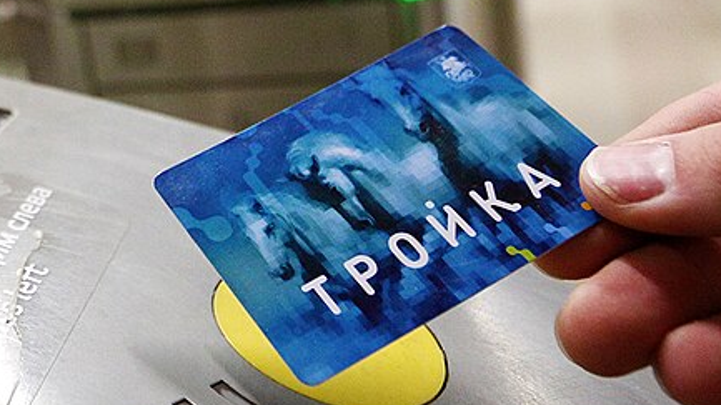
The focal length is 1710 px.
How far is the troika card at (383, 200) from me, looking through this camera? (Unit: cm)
38.0 centimeters
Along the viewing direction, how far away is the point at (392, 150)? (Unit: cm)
38.8 centimeters
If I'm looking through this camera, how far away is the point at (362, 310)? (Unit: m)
0.367 meters
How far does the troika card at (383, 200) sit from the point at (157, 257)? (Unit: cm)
6.0 centimeters
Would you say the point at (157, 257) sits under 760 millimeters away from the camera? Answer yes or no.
yes
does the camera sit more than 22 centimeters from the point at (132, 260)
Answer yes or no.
yes
